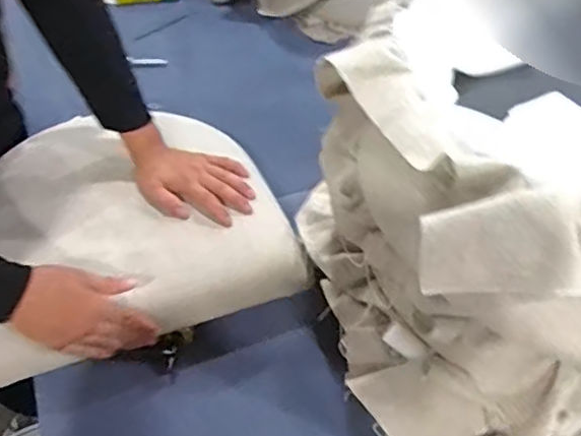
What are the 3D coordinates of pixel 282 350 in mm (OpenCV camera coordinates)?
(-10, 181, 847)

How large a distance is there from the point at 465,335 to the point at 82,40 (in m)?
0.729

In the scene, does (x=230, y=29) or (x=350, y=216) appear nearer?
(x=350, y=216)

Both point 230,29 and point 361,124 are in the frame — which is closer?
point 361,124

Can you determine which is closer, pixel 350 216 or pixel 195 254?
pixel 350 216

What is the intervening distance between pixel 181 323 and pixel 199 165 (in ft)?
0.786

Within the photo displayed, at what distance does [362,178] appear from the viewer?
0.687 m

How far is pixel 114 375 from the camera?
83.2cm

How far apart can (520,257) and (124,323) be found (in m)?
0.491

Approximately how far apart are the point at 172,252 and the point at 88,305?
0.143 m

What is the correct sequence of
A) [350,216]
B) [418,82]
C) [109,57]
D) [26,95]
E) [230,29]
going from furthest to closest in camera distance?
[230,29]
[26,95]
[109,57]
[350,216]
[418,82]

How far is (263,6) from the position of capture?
131.8 centimetres

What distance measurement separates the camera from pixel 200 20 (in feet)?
4.559

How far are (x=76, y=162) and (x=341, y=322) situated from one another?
19.70 inches

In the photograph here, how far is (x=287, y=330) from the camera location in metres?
0.863

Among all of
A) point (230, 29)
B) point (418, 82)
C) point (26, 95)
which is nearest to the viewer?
point (418, 82)

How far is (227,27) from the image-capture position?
1.371m

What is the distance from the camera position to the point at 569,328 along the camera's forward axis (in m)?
0.528

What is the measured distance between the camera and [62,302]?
741 millimetres

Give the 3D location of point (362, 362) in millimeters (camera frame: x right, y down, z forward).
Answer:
(88, 176, 752)

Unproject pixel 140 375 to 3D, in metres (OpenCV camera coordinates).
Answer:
(-0.202, 0.212, 0.836)

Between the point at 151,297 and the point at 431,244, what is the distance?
456 millimetres

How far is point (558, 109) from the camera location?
56.3 cm
